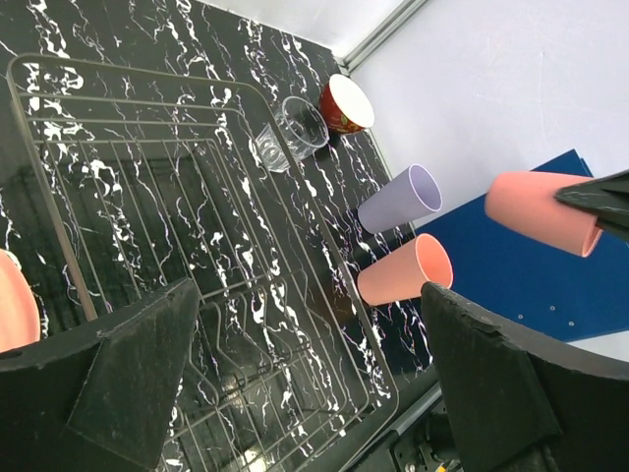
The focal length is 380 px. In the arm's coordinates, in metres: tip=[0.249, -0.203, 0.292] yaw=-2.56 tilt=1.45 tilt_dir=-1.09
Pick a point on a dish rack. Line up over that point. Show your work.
Dish rack: at (160, 192)
Going straight down, the gripper lands at: (104, 389)
Offset right in the picture ≈ 0.000 m
Offset up in the picture ≈ 0.219 m
Picture right, in the arm's axes = (cos(yaw), sin(yaw)) = (cos(-2.56), sin(-2.56)) = (-0.836, -0.549)
Picture up, in the arm's axes = (-sin(yaw), cos(yaw)) = (0.549, -0.836)
Move = offset right × picture right + offset up × picture up = 0.000 × (-0.836, -0.549) + 0.219 × (0.549, -0.836) = (0.120, -0.183) m
New position = tip + move = (0.249, -0.203) + (0.120, -0.183) = (0.369, -0.386) m
Length of the move = √(0.120² + (-0.183)²) = 0.219 m
Lined up before moving (within 0.02 m)? 0.219 ≥ 0.02, so no
